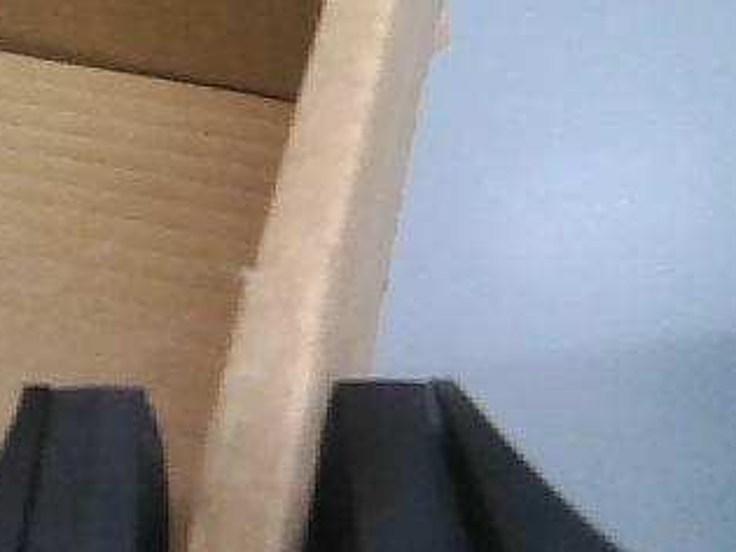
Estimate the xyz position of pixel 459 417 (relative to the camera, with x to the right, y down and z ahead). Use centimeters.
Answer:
(0.7, 1.1, 9.6)

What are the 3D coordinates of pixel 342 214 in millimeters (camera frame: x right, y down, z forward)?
(-2, -5, 102)

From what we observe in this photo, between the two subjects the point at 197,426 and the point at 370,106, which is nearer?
the point at 370,106

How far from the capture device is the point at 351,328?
128 millimetres

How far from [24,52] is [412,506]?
0.28m

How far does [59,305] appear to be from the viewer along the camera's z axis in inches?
11.84

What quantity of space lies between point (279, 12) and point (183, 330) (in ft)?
0.29

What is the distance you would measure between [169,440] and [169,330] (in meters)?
0.04

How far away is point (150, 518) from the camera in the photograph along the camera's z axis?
3.67 inches

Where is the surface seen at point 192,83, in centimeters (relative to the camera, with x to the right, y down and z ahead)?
(-5.1, -5.6, 33.3)

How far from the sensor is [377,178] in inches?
4.99

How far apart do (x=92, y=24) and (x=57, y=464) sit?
25.0cm

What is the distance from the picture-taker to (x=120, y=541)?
0.08 meters

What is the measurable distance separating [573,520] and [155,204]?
0.25 meters

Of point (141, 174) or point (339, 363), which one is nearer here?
point (339, 363)

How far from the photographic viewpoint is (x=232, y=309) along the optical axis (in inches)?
12.84

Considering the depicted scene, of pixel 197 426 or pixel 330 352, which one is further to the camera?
pixel 197 426

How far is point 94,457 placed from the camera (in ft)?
0.28

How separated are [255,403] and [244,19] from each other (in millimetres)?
223

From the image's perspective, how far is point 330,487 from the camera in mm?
94

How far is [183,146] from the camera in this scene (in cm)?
32.3
